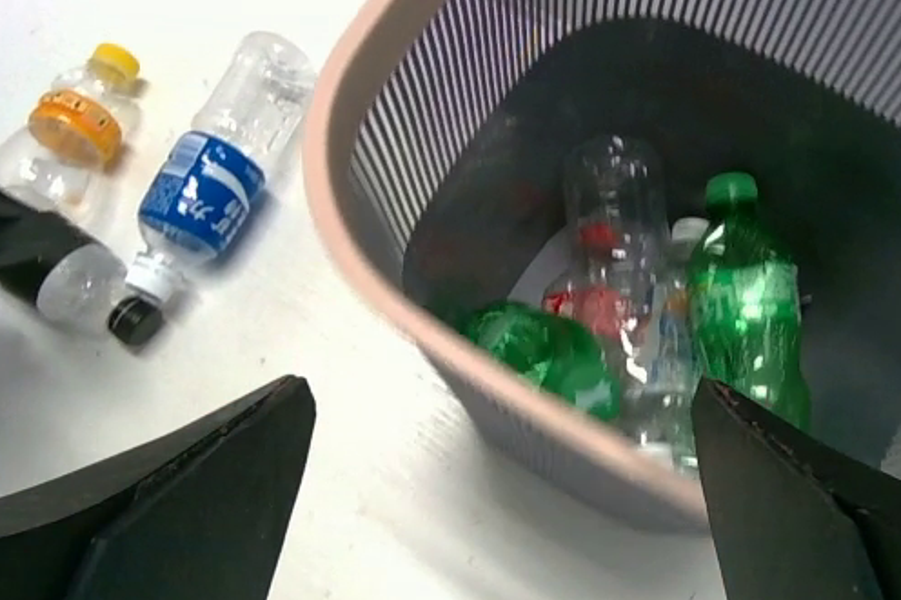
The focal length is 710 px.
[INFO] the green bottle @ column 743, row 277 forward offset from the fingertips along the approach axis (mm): 183
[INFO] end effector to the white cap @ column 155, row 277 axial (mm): 237
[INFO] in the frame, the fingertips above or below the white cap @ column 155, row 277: below
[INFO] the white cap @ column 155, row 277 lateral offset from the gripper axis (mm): 249 to the left
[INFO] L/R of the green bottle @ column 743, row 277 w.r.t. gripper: right
